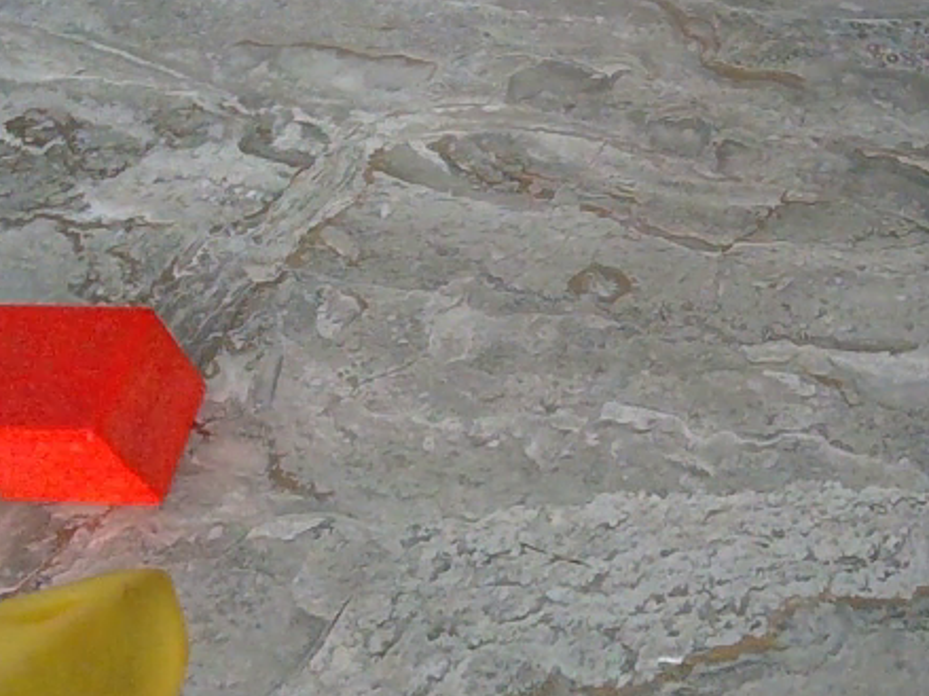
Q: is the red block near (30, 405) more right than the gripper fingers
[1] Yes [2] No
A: [2] No
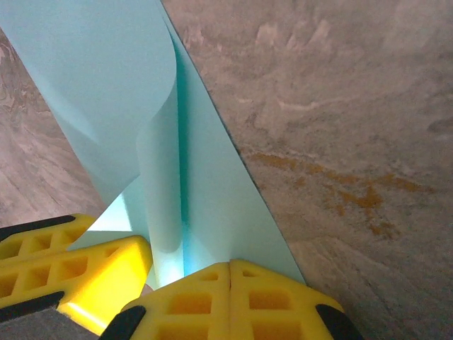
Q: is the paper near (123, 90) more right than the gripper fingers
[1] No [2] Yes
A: [1] No
